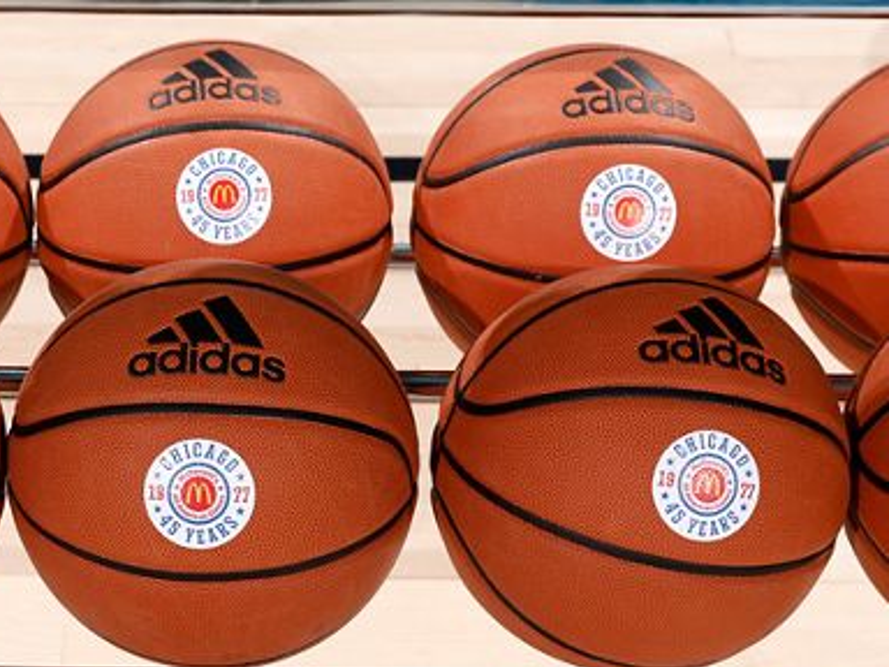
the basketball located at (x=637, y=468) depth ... 148.9 centimeters
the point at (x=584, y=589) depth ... 150.5 centimeters
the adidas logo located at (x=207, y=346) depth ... 150.7 centimeters
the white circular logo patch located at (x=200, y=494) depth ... 148.6 centimeters
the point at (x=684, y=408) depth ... 148.9 centimeters
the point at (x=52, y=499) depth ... 152.1 centimeters
